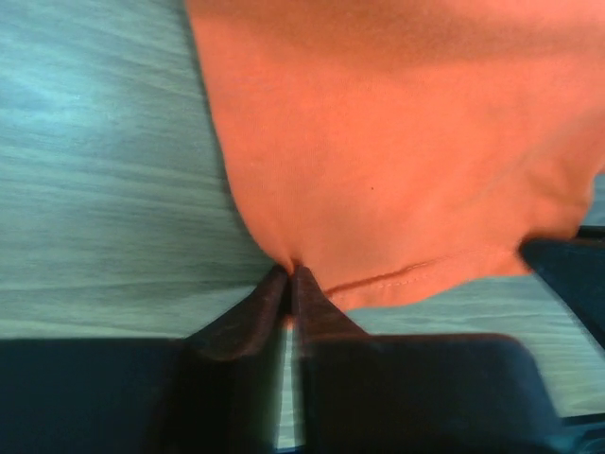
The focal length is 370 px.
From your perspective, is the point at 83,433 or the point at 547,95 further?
the point at 547,95

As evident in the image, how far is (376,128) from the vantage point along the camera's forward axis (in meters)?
0.127

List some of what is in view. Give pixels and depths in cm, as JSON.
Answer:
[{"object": "orange t-shirt", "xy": [397, 143], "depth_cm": 13.2}]

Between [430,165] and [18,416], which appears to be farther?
[430,165]

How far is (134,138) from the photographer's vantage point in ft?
0.355

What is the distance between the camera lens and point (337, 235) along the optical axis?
148mm

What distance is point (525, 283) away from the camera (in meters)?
0.204

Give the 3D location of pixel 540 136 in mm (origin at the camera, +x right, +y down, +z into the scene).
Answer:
(95, -38, 147)

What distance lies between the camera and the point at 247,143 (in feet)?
0.385

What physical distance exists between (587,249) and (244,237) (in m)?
0.142

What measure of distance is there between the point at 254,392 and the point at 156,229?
78 millimetres

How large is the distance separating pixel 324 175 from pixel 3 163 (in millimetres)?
95

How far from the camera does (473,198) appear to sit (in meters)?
0.156

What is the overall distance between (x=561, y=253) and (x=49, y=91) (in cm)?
19.8

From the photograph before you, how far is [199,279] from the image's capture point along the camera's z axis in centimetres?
14.1

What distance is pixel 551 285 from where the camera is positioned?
0.167 meters

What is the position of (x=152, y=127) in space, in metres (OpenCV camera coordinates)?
(-0.045, -0.031, 0.108)

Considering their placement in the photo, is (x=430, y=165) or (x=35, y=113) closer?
(x=35, y=113)
